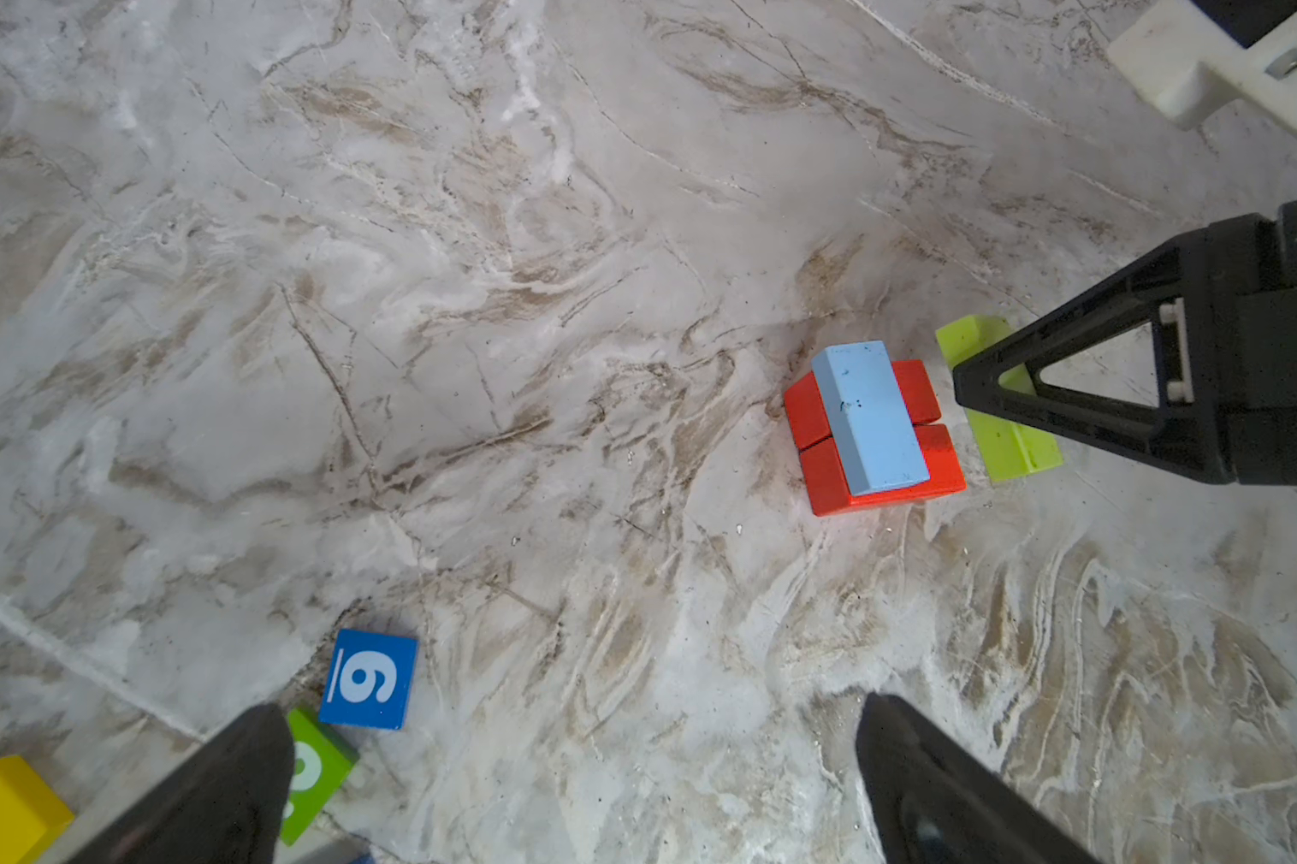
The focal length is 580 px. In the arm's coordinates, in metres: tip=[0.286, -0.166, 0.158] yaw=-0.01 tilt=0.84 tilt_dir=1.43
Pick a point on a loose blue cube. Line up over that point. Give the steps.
Loose blue cube: at (369, 679)
Going straight down, the gripper lands at: (515, 686)
Offset right in the picture: about -0.056 m
Offset up in the picture: about 0.003 m
Picture right, in the arm's axes = (cos(yaw), sin(yaw)) = (cos(-0.01), sin(-0.01)) = (1.000, -0.010)
Picture up, in the arm's axes = (-sin(yaw), cos(yaw)) = (0.010, 1.000)
Move = offset right * picture right + offset up * picture up = -0.056 * (1.000, -0.010) + 0.003 * (0.010, 1.000) = (-0.056, 0.004) m
Target = tip + move = (0.286, -0.166) + (-0.056, 0.004) = (0.230, -0.162) m
Length of the move = sqrt((-0.056)^2 + 0.004^2) = 0.056 m
Already lined up (within 0.02 m)? 0.056 >= 0.02, so no
